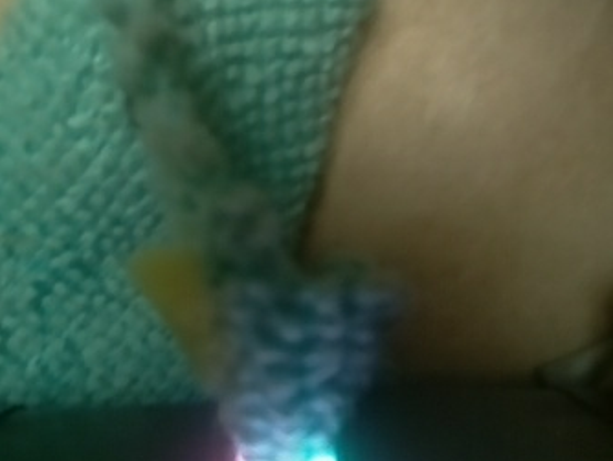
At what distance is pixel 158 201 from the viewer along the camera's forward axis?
0.193 feet

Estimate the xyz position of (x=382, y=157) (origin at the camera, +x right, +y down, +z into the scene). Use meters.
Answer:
(0.008, -0.007, 0.062)

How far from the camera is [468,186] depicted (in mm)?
62

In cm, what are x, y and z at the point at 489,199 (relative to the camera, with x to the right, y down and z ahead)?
(1.8, -0.3, 6.2)

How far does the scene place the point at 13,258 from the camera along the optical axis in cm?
6.0

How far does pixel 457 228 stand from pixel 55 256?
4.1cm

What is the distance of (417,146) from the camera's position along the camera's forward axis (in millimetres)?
61

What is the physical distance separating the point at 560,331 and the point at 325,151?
3.0 cm

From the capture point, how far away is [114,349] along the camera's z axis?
6.2 cm

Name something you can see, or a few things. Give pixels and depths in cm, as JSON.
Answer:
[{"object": "blue cloth", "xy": [70, 241], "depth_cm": 6.0}]

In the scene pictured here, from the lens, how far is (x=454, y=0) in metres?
0.06

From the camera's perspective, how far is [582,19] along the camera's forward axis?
6.0 centimetres

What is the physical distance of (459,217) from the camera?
2.43 inches

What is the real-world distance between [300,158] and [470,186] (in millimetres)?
17
